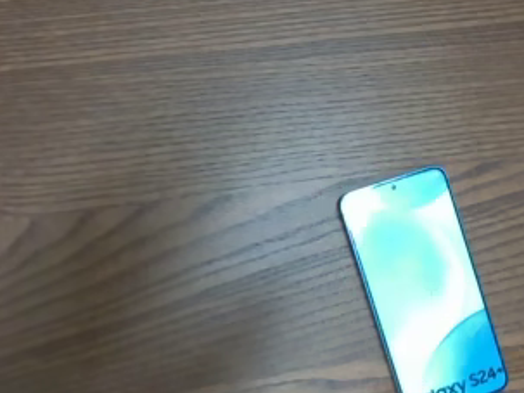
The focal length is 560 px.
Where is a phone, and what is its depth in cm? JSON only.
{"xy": [402, 220], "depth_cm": 36.9}
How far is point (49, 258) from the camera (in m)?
0.339
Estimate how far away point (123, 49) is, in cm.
34.8
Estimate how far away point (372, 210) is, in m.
0.366
